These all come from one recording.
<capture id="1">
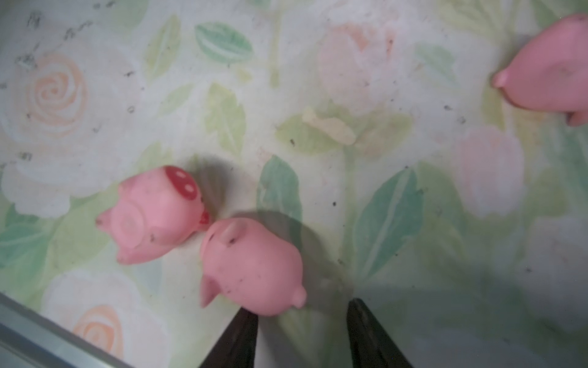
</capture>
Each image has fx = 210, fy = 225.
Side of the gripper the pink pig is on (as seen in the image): left
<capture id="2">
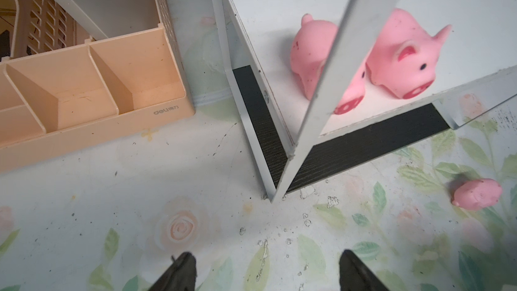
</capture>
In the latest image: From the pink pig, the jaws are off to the left as seen in the photo.
